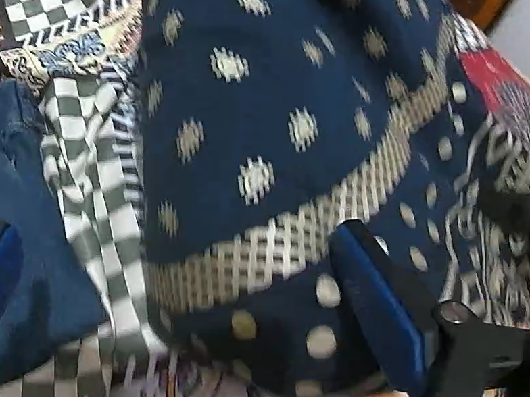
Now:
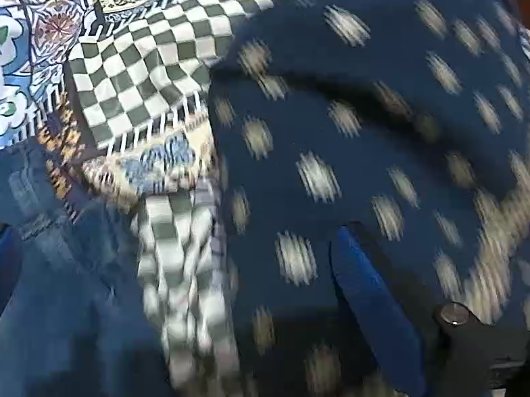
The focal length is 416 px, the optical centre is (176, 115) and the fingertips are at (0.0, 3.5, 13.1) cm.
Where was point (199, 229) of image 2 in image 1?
[102, 103]
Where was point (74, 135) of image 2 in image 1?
out of view
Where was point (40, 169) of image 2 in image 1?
out of view
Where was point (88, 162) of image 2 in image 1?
[4, 51]
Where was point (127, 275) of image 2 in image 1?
[29, 146]
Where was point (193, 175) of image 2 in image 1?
[102, 63]
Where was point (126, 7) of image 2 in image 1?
out of view
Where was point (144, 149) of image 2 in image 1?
[58, 43]
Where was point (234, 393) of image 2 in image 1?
[130, 262]
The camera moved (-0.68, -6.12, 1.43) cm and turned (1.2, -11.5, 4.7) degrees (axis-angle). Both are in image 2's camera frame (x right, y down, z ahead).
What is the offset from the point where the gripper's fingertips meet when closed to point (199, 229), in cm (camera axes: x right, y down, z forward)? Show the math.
Match in image 1: (102, 103)
Lens distortion: small
Without the rotation = (102, 103) rotated by (-1.2, 11.5, -4.7) degrees = (186, 114)
Shift in y = 114 - 229 = -115 px
Pixels from centre = 114 - 115 = -1 px
Depth = (focal length * move down - pixels from centre * move ahead) / shift = (416 * (-6.12) - (-1) * 1.43) / (-115) = (-2545.92 - (-1.43)) / (-115) = -2544.49 / (-115) = 22.1 cm
Right of the camera: about 1.2 cm
Down from the camera: about 6.3 cm
From the fingertips = (right, down, depth) - fingertips = (1.2, 6.3, 22.1) - (0.0, 3.5, 13.1) = (1.2, 2.8, 9.0) cm
Would closing now pinch that exact spot? no
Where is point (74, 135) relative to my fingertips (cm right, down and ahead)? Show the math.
Match in image 1: out of view, so can't triangulate
Depth: about 28.3 cm
Right of the camera: about -7.1 cm
Down from the camera: about 1.4 cm
From the fingertips = (right, down, depth) - fingertips = (-7.1, 1.4, 28.3) - (0.0, 3.5, 13.1) = (-7.1, -2.1, 15.2) cm
Would closing now pinch that exact spot? no
